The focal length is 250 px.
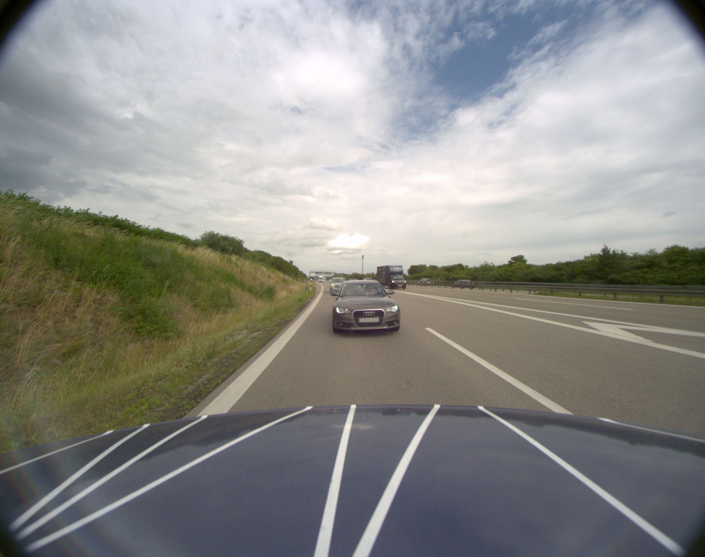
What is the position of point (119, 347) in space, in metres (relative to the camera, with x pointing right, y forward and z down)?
(-6.21, 6.56, 1.75)

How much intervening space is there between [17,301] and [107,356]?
2457 millimetres

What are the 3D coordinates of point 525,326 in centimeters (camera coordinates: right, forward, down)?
(543, 780, 143)

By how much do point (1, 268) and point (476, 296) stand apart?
2345cm

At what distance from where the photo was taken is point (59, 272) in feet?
25.4

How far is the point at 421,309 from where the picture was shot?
12.4 meters

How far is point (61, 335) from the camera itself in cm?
583

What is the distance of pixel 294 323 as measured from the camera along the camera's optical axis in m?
9.38

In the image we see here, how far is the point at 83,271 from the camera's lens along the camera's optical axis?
25.8 ft

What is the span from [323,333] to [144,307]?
18.0 ft

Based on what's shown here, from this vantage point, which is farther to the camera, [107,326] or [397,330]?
[107,326]

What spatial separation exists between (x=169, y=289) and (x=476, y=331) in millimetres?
12089

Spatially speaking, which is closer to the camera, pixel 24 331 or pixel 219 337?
pixel 24 331

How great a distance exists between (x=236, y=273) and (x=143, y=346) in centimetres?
1659

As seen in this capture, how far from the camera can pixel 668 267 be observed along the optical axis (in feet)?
89.2

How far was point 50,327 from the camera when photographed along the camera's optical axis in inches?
229

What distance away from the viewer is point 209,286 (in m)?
14.3

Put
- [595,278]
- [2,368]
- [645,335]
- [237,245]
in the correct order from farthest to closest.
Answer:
[237,245] > [595,278] > [645,335] > [2,368]

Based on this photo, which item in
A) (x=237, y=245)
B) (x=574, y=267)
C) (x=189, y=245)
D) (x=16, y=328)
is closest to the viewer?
(x=16, y=328)

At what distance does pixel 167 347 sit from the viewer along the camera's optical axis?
7253 millimetres

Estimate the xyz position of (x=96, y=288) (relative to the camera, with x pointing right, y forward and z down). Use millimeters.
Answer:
(-8161, 7836, 226)

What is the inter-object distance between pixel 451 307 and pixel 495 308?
6.56 ft

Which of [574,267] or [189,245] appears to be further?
[574,267]
